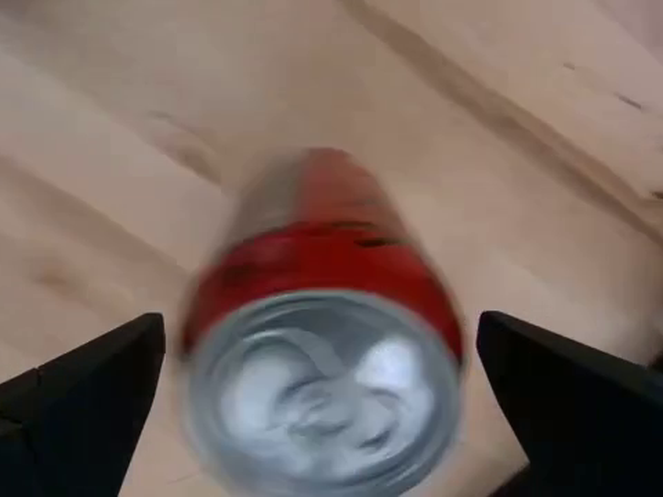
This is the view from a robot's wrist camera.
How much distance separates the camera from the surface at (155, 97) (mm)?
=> 174 mm.
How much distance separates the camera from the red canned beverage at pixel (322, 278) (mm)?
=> 76 mm.
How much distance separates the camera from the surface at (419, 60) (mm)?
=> 174 mm.
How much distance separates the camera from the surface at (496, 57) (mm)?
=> 176 mm.
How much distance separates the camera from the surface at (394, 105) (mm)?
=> 180 mm.
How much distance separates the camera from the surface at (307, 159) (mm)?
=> 183 mm.
